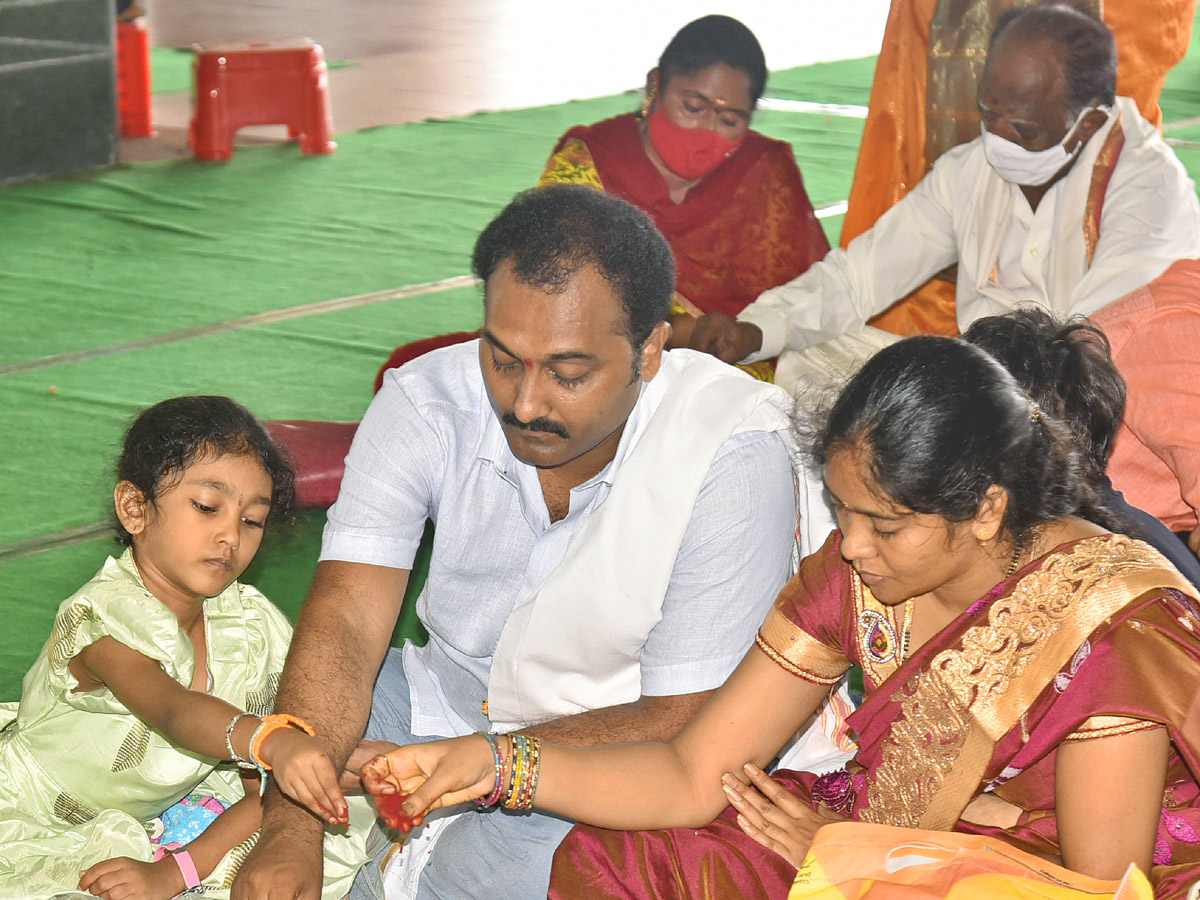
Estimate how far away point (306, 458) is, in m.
3.412
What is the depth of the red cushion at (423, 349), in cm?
369.3
